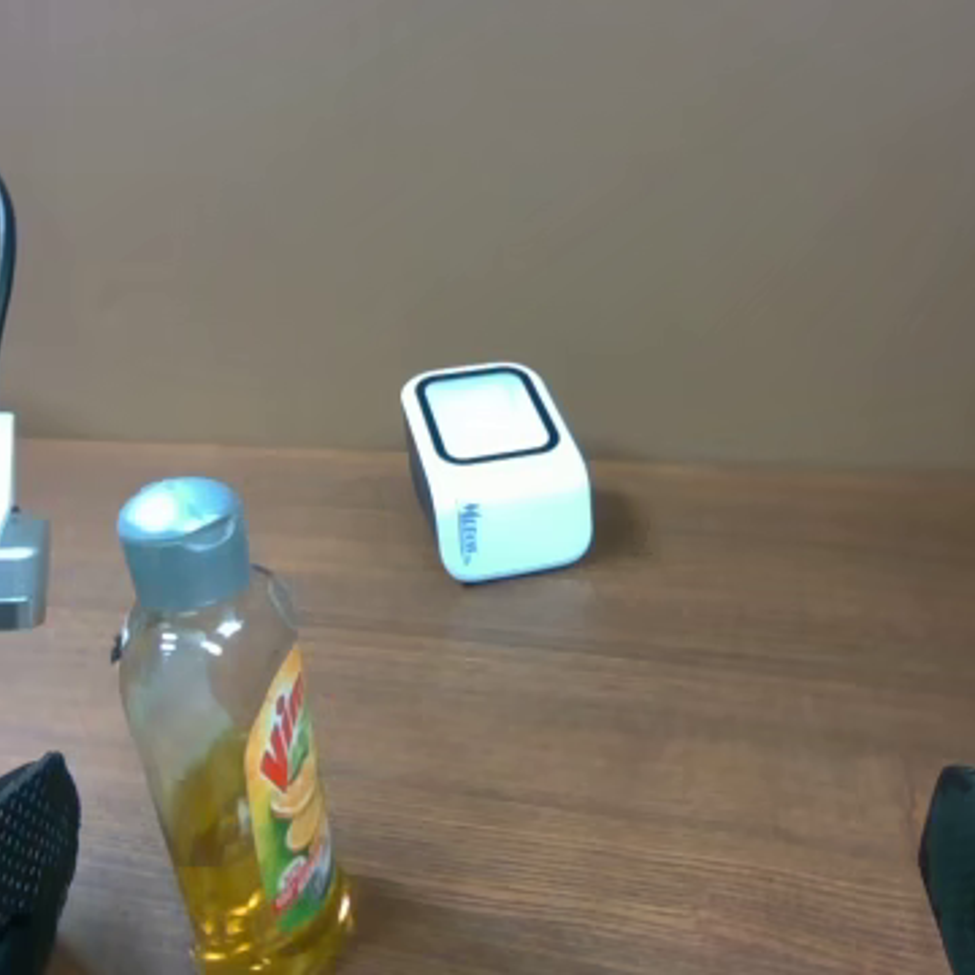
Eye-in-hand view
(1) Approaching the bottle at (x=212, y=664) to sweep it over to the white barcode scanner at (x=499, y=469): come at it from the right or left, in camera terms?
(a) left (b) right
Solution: a
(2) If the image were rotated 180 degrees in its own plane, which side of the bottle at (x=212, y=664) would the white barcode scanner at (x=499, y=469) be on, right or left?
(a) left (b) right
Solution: a
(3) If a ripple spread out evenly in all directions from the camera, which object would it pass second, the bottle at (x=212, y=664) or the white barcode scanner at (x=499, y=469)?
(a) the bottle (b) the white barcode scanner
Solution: b
